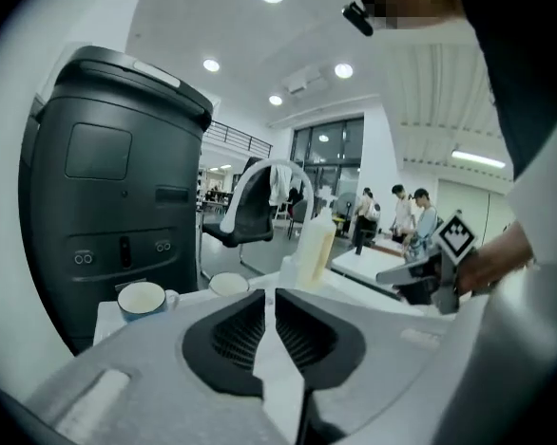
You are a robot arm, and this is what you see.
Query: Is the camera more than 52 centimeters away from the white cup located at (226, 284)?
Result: no
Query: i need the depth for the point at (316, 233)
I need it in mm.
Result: The depth is 444 millimeters.
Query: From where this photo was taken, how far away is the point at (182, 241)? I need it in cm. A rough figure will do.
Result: The point at (182, 241) sits about 44 centimeters away.
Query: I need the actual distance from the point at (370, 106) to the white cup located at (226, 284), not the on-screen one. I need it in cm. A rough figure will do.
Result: It comes to 608 centimeters.
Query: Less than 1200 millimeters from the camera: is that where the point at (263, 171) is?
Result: yes
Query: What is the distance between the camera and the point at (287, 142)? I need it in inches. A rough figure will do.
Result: Its depth is about 249 inches.
